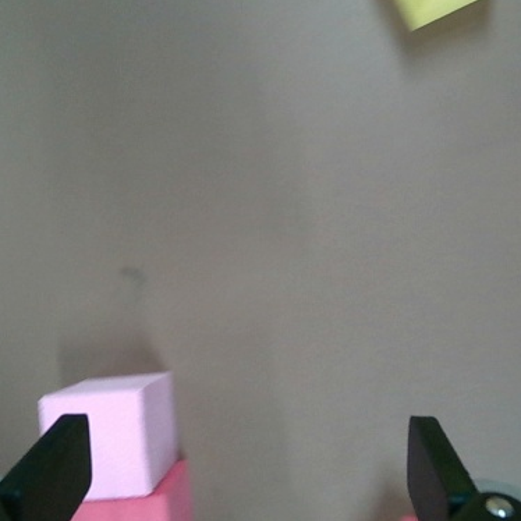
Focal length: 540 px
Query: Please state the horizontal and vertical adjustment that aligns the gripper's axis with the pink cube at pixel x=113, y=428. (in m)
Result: left: 0.086, then down: 0.056
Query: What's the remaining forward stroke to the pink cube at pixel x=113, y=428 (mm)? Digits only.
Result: 137
